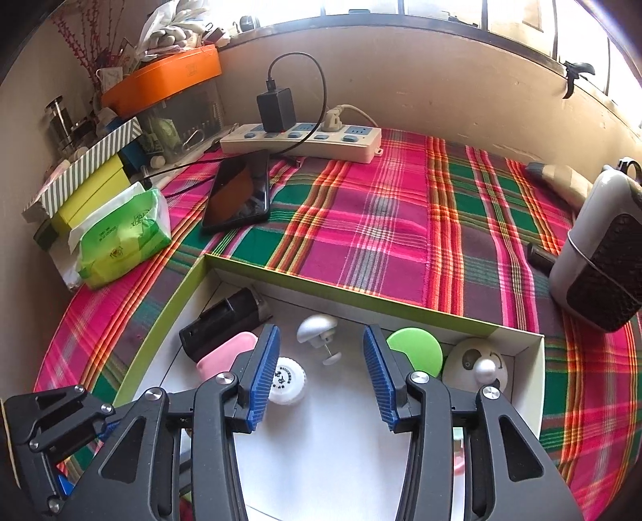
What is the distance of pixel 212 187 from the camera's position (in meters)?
0.277

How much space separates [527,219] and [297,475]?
1.086 ft

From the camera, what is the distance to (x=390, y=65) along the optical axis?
29.7cm

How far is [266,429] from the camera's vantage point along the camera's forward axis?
0.123 metres

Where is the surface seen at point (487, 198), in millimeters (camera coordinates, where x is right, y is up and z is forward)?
(200, 83, 235)

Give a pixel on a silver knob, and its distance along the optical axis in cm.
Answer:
(317, 333), 13.6 cm

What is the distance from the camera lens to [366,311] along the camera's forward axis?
14.6 cm

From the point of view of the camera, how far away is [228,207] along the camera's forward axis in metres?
0.245

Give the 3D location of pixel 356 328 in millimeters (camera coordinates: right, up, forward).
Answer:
(24, -39, 158)

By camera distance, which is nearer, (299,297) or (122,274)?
(299,297)

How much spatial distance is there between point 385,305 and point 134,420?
13.0 cm

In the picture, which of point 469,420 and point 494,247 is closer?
point 469,420

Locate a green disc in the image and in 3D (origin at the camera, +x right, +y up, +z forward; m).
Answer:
(415,355), at (0.049, -0.044, 0.113)

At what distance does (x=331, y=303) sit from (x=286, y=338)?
3.9cm

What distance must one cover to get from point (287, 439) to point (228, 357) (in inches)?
2.38

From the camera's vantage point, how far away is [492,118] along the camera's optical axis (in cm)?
28.5

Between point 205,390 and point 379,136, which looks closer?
point 205,390

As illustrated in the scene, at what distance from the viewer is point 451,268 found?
0.181 m

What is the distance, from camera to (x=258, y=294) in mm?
158
